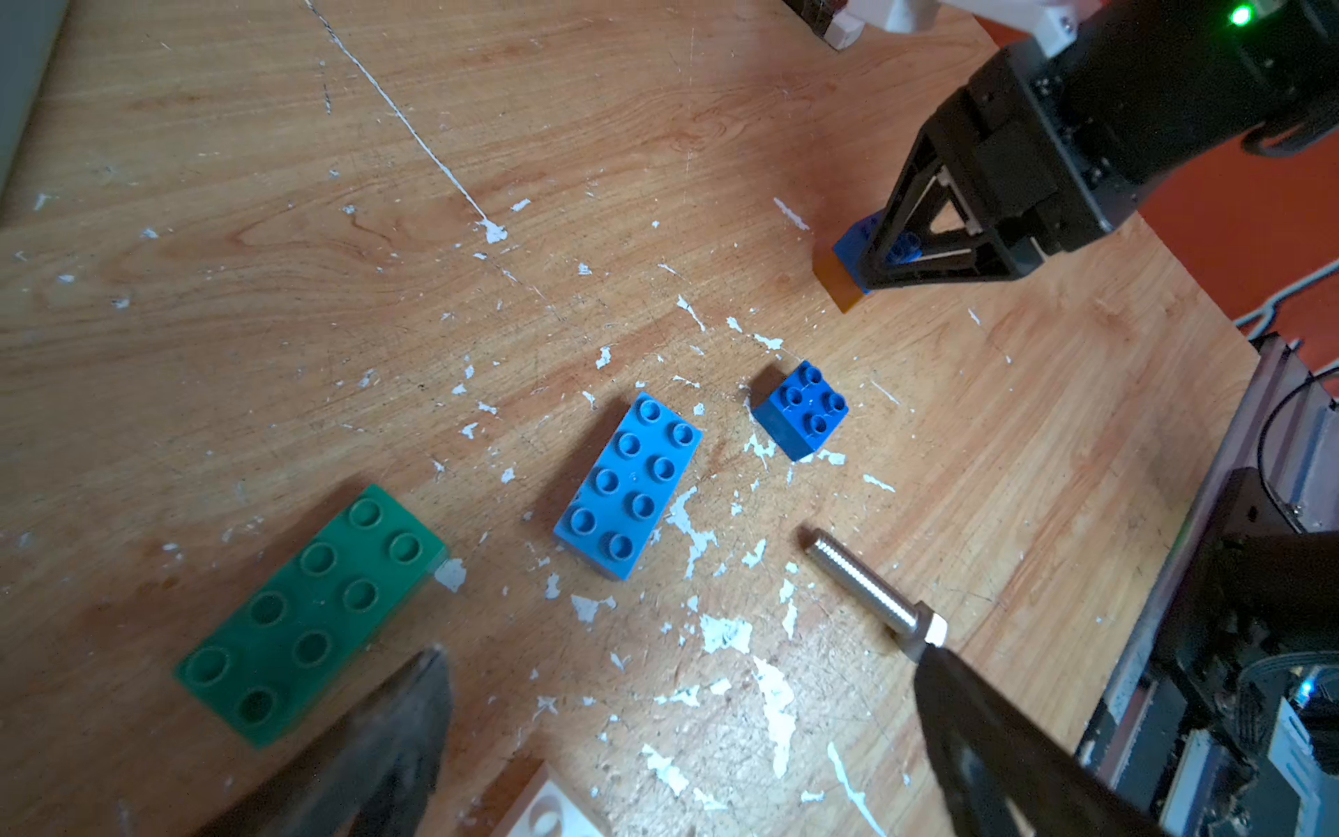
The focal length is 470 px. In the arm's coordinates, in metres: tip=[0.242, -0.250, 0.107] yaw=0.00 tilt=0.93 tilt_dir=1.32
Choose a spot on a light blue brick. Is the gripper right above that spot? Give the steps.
Light blue brick: pixel (626, 485)
Going straight down, the gripper lands at: (599, 649)
Offset right in the picture ≈ 0.004 m
Offset up in the picture ≈ 0.054 m
Picture right, in the arm's axes = (cos(yaw), sin(yaw)) = (cos(0.00), sin(0.00)) = (1.000, 0.000)
Picture up, in the arm's axes = (-sin(yaw), cos(yaw)) = (0.000, 1.000)
Move = offset right * picture right + offset up * picture up = 0.004 * (1.000, 0.000) + 0.054 * (0.000, 1.000) = (0.004, 0.054) m
Target = tip + move = (0.242, -0.250) + (0.004, 0.054) = (0.246, -0.196) m
Length of the move = sqrt(0.004^2 + 0.054^2) = 0.054 m
Lined up (within 0.02 m)? 0.054 >= 0.02, so no
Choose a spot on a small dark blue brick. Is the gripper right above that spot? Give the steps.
Small dark blue brick: pixel (800, 410)
Going straight down, the gripper lands at: (599, 649)
Offset right in the picture ≈ 0.085 m
Offset up in the picture ≈ 0.095 m
Picture right, in the arm's axes = (cos(yaw), sin(yaw)) = (cos(0.00), sin(0.00)) = (1.000, 0.000)
Picture up, in the arm's axes = (-sin(yaw), cos(yaw)) = (0.000, 1.000)
Move = offset right * picture right + offset up * picture up = 0.085 * (1.000, 0.000) + 0.095 * (0.000, 1.000) = (0.085, 0.095) m
Target = tip + move = (0.242, -0.250) + (0.085, 0.095) = (0.327, -0.155) m
Length of the move = sqrt(0.085^2 + 0.095^2) = 0.127 m
Lined up (within 0.02 m)? 0.127 >= 0.02, so no
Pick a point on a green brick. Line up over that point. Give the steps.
Green brick: pixel (311, 616)
Going straight down, the gripper lands at: (599, 649)
Offset right in the picture ≈ -0.090 m
Offset up in the picture ≈ 0.011 m
Picture right, in the arm's axes = (cos(yaw), sin(yaw)) = (cos(0.00), sin(0.00)) = (1.000, 0.000)
Picture up, in the arm's axes = (-sin(yaw), cos(yaw)) = (0.000, 1.000)
Move = offset right * picture right + offset up * picture up = -0.090 * (1.000, 0.000) + 0.011 * (0.000, 1.000) = (-0.090, 0.011) m
Target = tip + move = (0.242, -0.250) + (-0.090, 0.011) = (0.152, -0.239) m
Length of the move = sqrt((-0.090)^2 + 0.011^2) = 0.091 m
Lined up before moving (within 0.02 m)? 0.091 >= 0.02, so no
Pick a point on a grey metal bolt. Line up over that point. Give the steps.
Grey metal bolt: pixel (869, 590)
Going straight down, the gripper lands at: (599, 649)
Offset right in the picture ≈ 0.114 m
Offset up in the picture ≈ 0.021 m
Picture right, in the arm's axes = (cos(yaw), sin(yaw)) = (cos(0.00), sin(0.00)) = (1.000, 0.000)
Picture up, in the arm's axes = (-sin(yaw), cos(yaw)) = (0.000, 1.000)
Move = offset right * picture right + offset up * picture up = 0.114 * (1.000, 0.000) + 0.021 * (0.000, 1.000) = (0.114, 0.021) m
Target = tip + move = (0.242, -0.250) + (0.114, 0.021) = (0.356, -0.229) m
Length of the move = sqrt(0.114^2 + 0.021^2) = 0.116 m
Lined up before moving (within 0.02 m)? 0.116 >= 0.02, so no
